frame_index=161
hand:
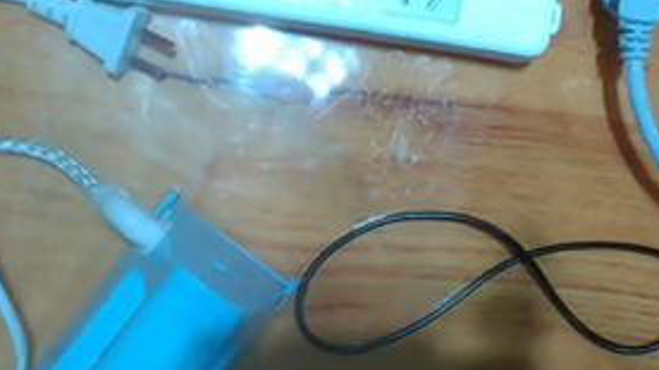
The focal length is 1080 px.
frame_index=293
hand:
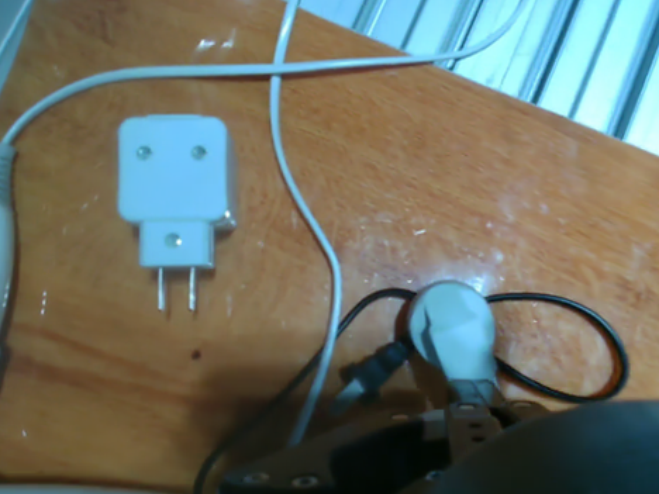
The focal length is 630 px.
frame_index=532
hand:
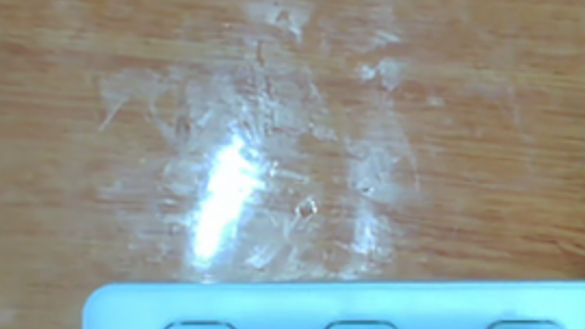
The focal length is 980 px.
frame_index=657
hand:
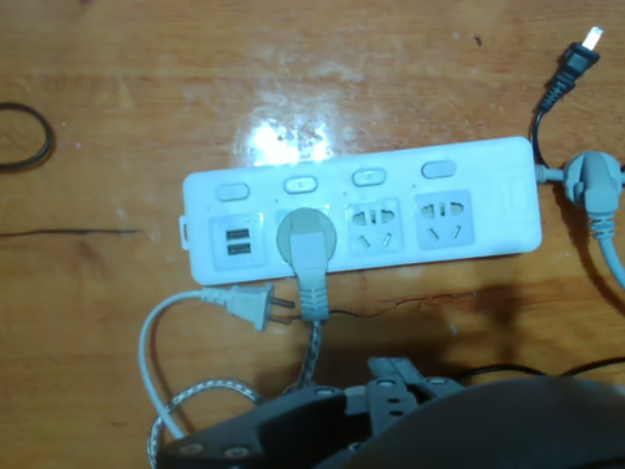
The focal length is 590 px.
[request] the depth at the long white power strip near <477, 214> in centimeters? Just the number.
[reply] 36.2
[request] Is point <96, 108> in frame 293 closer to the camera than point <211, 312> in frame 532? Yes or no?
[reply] No
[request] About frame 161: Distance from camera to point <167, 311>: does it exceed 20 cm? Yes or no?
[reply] Yes
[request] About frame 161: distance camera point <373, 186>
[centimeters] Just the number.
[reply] 47.1
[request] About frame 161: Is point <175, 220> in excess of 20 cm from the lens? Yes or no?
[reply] Yes
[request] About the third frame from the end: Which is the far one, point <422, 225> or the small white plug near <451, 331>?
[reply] point <422, 225>
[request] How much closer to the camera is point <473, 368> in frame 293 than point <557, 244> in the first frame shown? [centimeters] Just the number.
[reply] 23.2
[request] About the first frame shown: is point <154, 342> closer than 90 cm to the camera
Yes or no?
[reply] Yes
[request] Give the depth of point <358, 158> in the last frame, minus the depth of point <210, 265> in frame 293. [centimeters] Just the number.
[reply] 9.5
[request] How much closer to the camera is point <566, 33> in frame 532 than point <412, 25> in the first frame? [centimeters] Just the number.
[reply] 13.8
